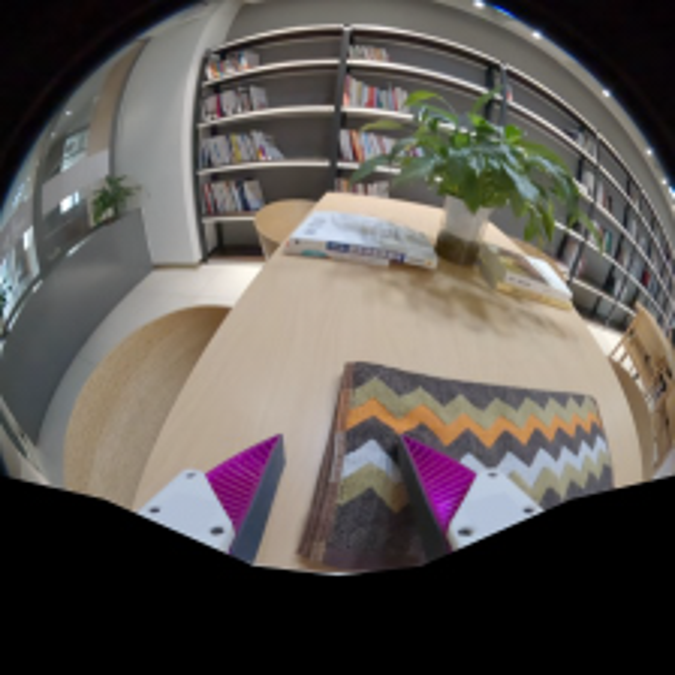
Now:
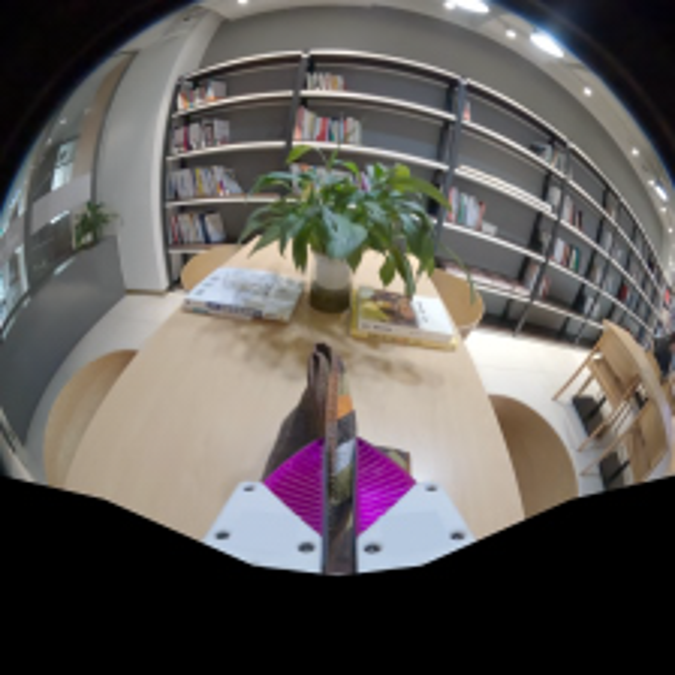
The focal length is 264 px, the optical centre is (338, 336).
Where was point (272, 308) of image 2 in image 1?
[416, 253]
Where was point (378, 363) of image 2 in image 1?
[531, 317]
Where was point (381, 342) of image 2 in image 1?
[522, 297]
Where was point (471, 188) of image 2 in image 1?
hidden
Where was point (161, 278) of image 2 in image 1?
[194, 250]
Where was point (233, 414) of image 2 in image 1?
[437, 375]
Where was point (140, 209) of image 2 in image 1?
[169, 178]
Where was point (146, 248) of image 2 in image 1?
[176, 219]
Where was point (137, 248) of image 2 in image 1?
[165, 220]
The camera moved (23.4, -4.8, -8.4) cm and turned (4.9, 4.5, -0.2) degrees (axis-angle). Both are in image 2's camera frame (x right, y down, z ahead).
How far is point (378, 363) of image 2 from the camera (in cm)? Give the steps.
Match in image 1: (531, 317)
Lens distortion: too large to triangulate
Depth by eye ~ 47.6 cm
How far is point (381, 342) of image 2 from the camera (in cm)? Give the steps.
Match in image 1: (522, 297)
Lens distortion: too large to triangulate
Depth by eye ~ 52.8 cm
